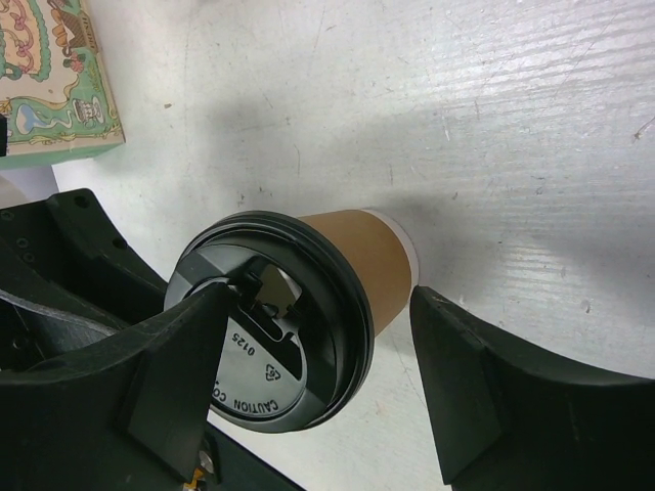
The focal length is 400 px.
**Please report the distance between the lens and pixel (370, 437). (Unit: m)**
0.279

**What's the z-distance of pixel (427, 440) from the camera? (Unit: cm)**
24.4

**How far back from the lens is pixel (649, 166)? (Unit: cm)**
13.7

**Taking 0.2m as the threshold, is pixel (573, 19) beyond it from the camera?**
no

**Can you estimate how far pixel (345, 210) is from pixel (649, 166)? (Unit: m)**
0.141

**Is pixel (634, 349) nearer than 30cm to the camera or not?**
yes

